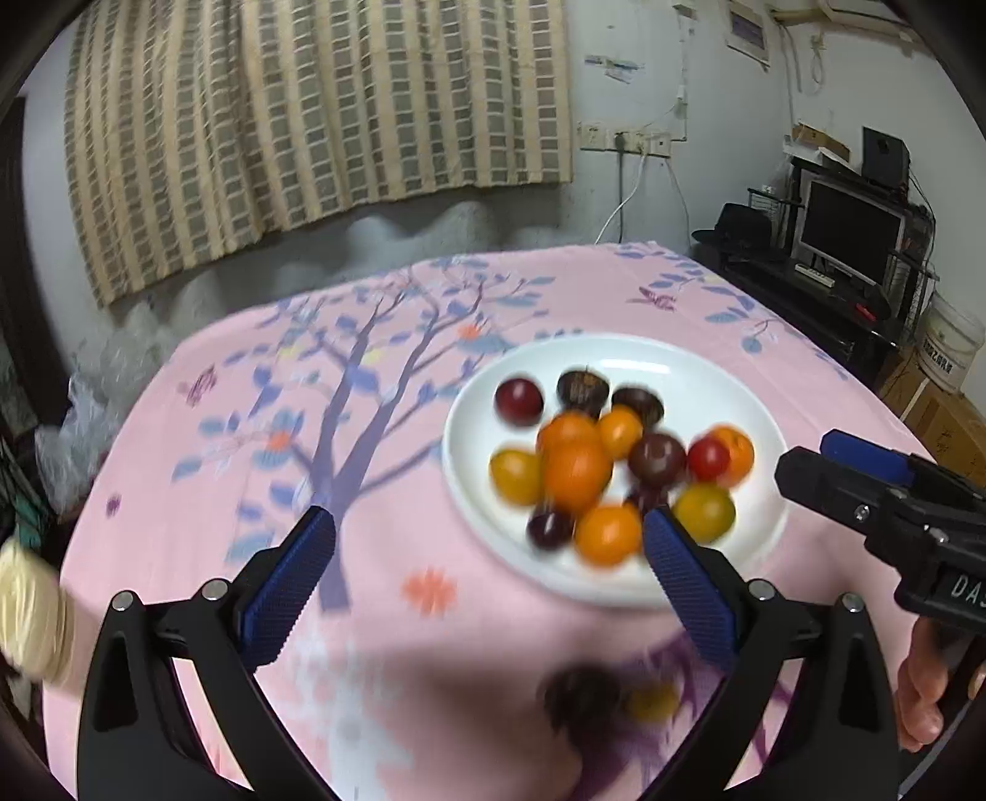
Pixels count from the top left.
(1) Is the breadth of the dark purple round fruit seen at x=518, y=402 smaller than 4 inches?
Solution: Yes.
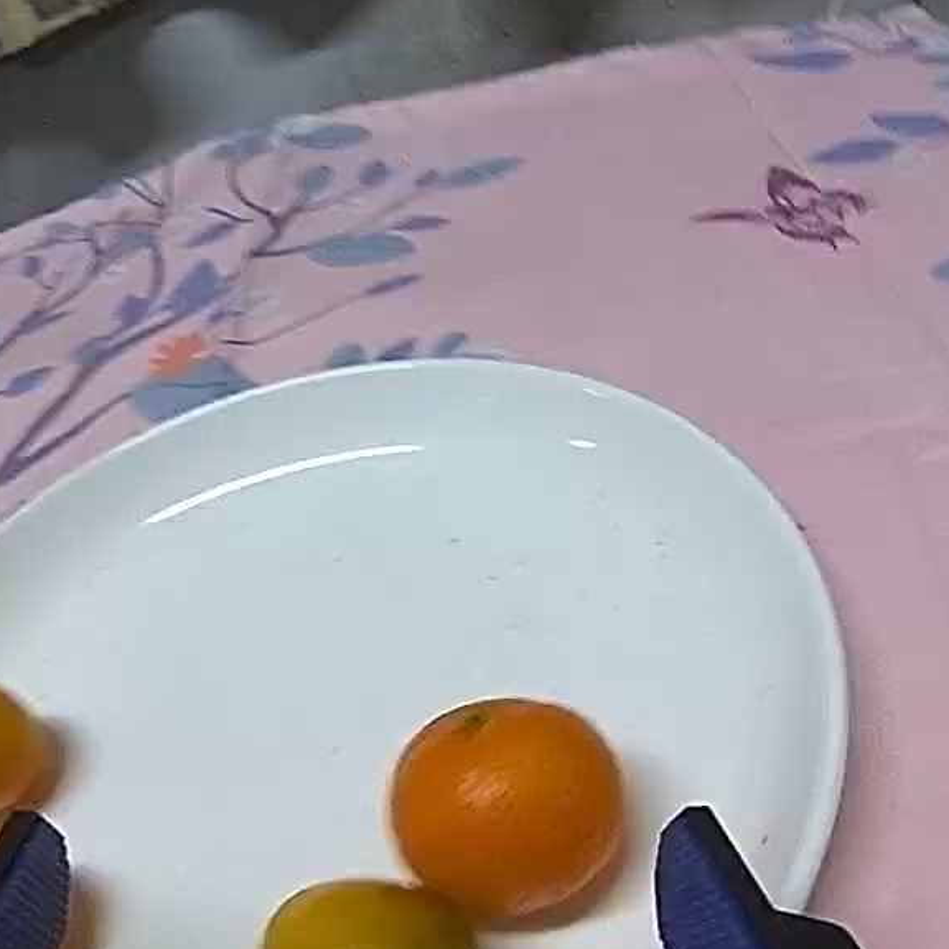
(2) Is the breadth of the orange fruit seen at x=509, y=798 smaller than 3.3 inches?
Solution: Yes.
